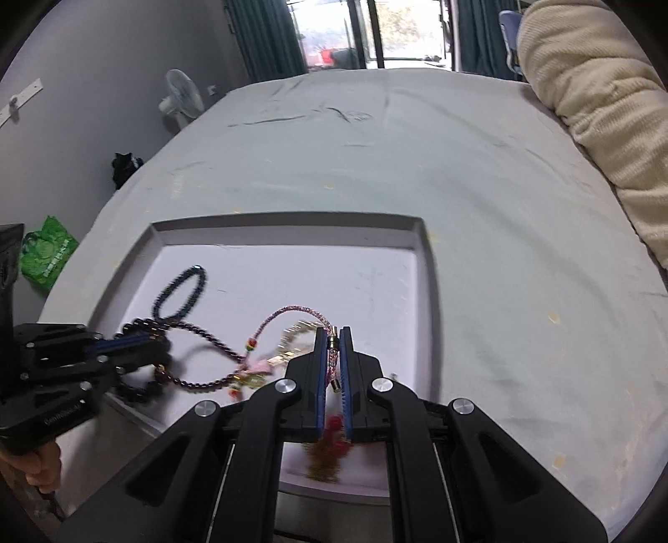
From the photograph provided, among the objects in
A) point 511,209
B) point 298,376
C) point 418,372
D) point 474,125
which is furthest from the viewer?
point 474,125

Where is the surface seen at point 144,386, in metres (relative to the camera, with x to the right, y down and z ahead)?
(-0.158, 0.094, 0.160)

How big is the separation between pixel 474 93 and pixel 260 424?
2.445ft

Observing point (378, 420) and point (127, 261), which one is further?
point (127, 261)

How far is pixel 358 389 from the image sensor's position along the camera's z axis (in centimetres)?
8.0

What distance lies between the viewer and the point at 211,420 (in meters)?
0.060

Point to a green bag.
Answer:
(45, 255)

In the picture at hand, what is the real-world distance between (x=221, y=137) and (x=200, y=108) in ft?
4.274

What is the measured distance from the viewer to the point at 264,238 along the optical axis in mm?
230

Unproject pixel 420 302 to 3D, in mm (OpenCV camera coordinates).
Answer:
(62, 20, 172)

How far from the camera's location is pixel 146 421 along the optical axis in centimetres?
14.0

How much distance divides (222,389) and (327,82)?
795 mm

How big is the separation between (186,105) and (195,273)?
1620mm

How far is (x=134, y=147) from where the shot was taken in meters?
1.086

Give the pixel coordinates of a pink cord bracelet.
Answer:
(275,315)

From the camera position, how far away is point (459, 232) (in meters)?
0.208

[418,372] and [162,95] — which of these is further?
[162,95]

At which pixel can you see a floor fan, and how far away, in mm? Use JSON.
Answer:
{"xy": [181, 97], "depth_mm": 1100}

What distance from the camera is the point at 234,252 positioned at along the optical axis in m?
0.237

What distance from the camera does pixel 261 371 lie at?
6.38 inches
